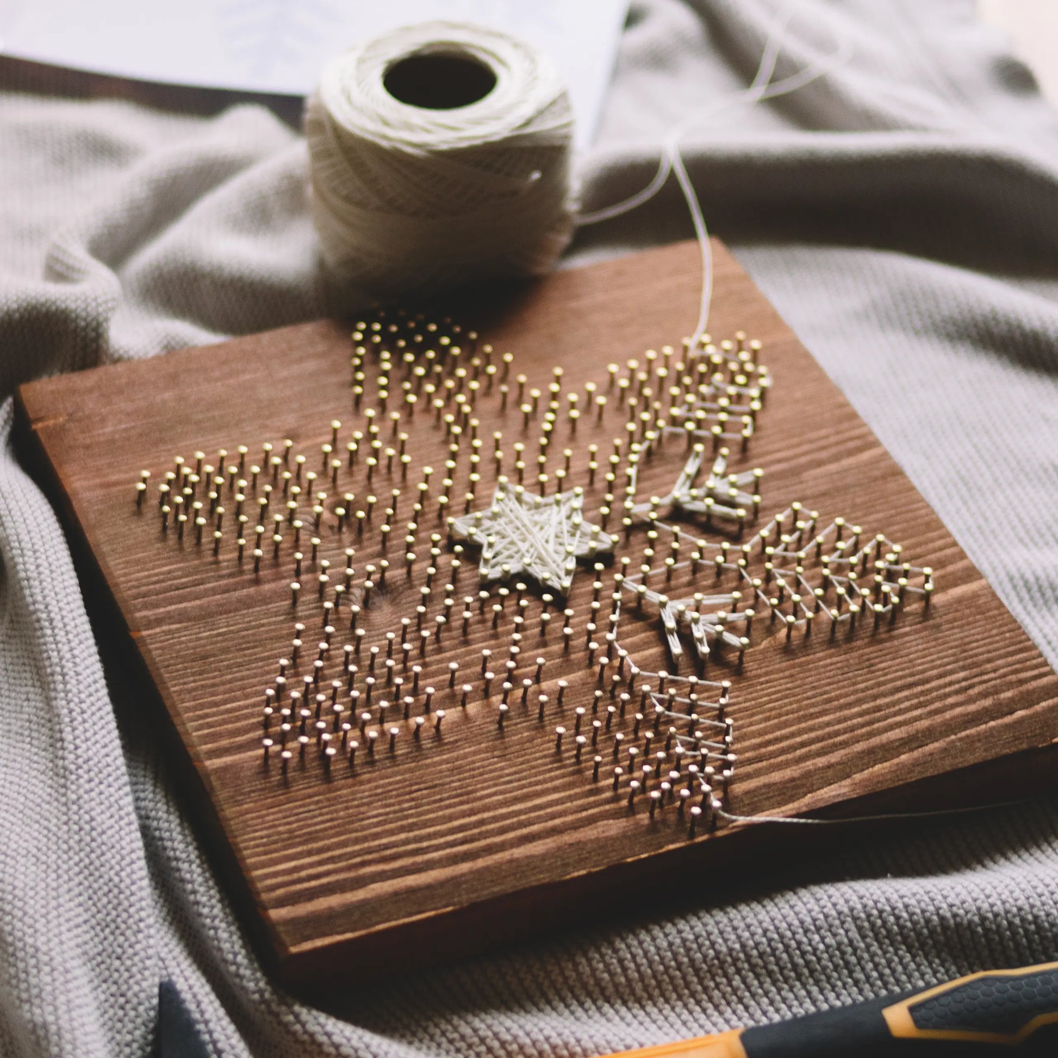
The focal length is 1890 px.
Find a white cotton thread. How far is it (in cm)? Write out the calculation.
Position in the image: (440, 167)
Edge pixels: (311, 210), (571, 123)
Size in the image = √((571 - 311)² + (210 - 123)²) = 274 px
Actual size ≈ 6.5 cm
Distance from the camera = focal length · actual size / size in the image = 1890 · 6.5 / 274 = 44.8 cm
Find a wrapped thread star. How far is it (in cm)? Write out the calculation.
Position in the image: (532, 536)
Edge pixels: (452, 528), (615, 543)
Size in the image = √((615 - 452)² + (543 - 528)²) = 164 px
Actual size ≈ 3.6 cm
Distance from the camera = focal length · actual size / size in the image = 1890 · 3.6 / 164 = 41.5 cm
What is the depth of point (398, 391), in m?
0.446
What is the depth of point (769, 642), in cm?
40.3
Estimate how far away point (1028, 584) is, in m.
0.433
